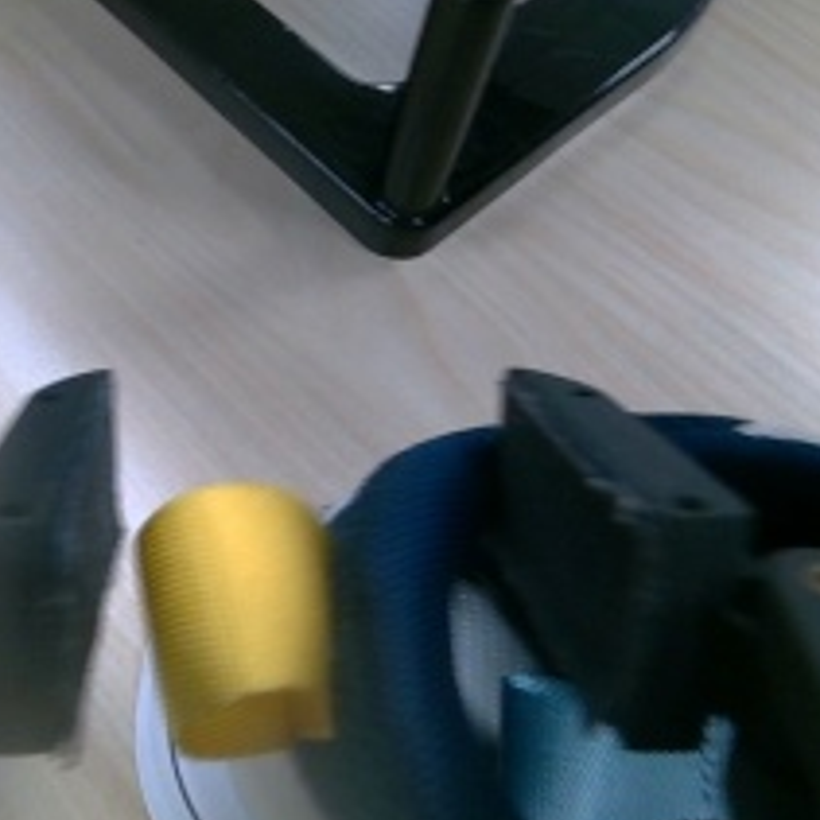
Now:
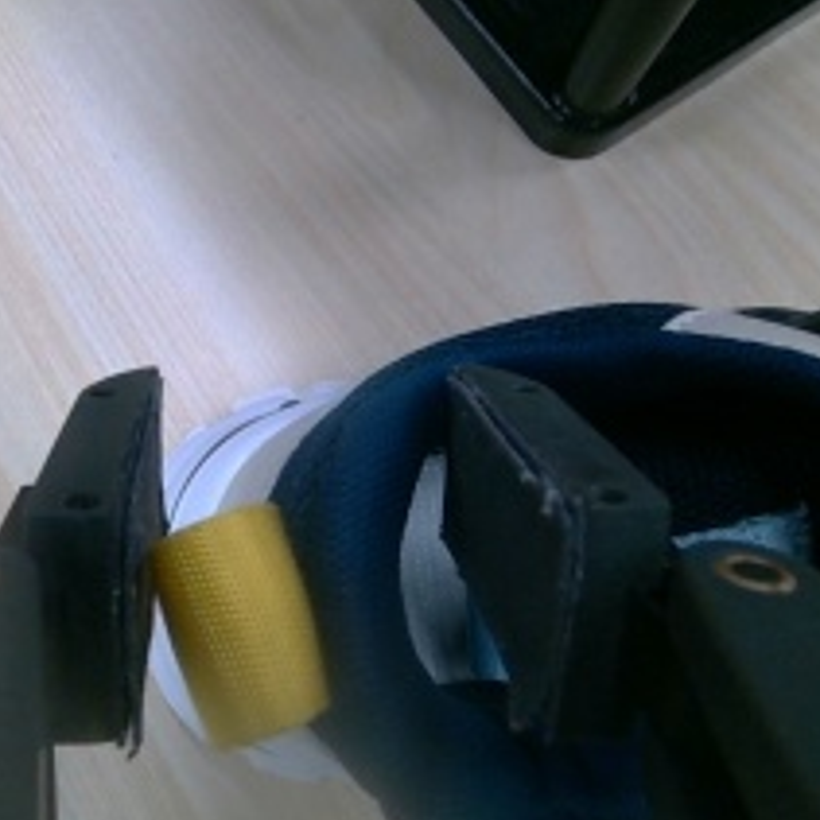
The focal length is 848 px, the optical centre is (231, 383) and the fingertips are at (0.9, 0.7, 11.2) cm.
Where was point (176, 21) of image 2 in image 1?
[16, 163]
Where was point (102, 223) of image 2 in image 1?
out of view
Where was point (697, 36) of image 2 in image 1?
[491, 142]
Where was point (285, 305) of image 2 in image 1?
[142, 417]
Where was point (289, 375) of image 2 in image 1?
[150, 485]
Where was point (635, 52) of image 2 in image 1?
[438, 152]
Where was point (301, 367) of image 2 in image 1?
[162, 476]
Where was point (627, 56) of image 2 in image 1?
[432, 157]
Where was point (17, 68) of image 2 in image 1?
out of view
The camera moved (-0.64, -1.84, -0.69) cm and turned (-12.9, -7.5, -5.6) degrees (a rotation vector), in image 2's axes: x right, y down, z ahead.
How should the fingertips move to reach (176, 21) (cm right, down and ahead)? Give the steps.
Same point in image 1: (16, 163)
Lens distortion: small
Without the rotation = (16, 163) rotated by (12.9, 7.5, 5.6) degrees = (151, -66)
Disparity in y = -66 - 21 = -87 px
Pixels from centre = -66 - 383 = -449 px
Depth = (focal length · move down - pixels from centre · move ahead) / disparity = (848 · (-1.84) - (-449) · (-0.69)) / (-87) = (-1560.32 - 309.81) / (-87) = -1870.13 / (-87) = 21.5 cm
Right of the camera = (x - centre x) · depth / focal length = (176 - 231) · 21.5 / 848 = -1.4 cm
Down from the camera = (y - centre y) · depth / focal length = (21 - 383) · 21.5 / 848 = -9.2 cm
From the fingertips = (right, down, depth) - fingertips = (-1.4, -9.2, 21.5) - (0.9, 0.7, 11.2) = (-2.3, -9.9, 10.3) cm
Is that point where the fingertips would close? no
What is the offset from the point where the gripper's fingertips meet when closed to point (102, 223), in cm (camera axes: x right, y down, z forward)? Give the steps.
Same point in image 1: out of view, so can't triangulate
Estimated depth ≈ 21.0 cm
Right of the camera = (x - centre x) · depth / focal length = (102 - 231) · 21.0 / 848 = -3.2 cm
Down from the camera = (y - centre y) · depth / focal length = (223 - 383) · 21.0 / 848 = -4.0 cm
From the fingertips = (right, down, depth) - fingertips = (-3.2, -4.0, 21.0) - (0.9, 0.7, 11.2) = (-4.1, -4.7, 9.8) cm
Is that point where the fingertips would close? no
